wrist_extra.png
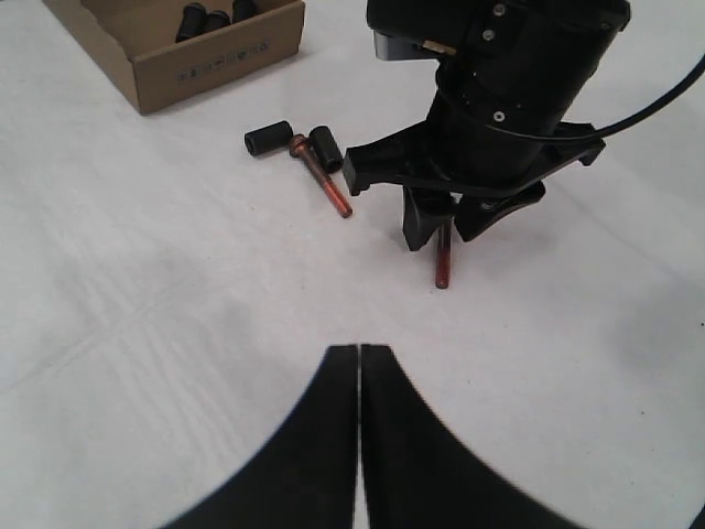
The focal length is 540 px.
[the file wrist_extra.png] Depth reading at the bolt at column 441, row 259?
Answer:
I'd say 390 mm.
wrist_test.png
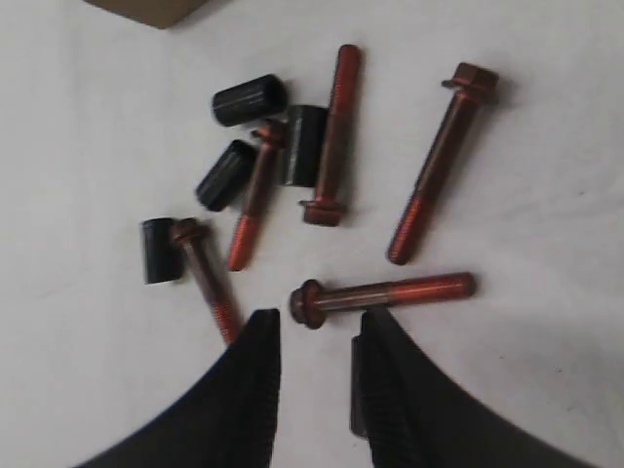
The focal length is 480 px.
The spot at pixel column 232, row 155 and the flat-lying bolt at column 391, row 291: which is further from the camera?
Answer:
The spot at pixel column 232, row 155 is the more distant one.
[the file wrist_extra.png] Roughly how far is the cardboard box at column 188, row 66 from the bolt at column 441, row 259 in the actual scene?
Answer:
~228 mm
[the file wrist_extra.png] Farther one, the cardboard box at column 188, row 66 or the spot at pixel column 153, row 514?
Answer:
Probably the cardboard box at column 188, row 66.
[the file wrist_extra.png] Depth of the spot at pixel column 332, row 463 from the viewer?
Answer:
Maybe 73 mm.
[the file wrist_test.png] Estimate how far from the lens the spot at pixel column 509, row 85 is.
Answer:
About 164 mm.
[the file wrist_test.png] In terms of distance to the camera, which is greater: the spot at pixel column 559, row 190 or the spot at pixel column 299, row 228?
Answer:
The spot at pixel column 299, row 228, I'd say.
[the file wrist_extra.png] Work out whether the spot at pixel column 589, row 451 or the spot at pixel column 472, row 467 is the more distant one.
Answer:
My answer is the spot at pixel column 589, row 451.
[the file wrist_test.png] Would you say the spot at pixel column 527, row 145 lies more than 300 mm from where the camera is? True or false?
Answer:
false
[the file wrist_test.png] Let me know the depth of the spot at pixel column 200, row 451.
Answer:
68 mm or so.
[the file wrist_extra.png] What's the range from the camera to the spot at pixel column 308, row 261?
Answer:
That's 374 mm.
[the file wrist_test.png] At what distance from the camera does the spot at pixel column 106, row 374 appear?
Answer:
Somewhere near 294 mm.
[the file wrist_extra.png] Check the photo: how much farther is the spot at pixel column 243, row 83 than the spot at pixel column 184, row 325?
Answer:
The spot at pixel column 243, row 83 sits 105 mm further back.
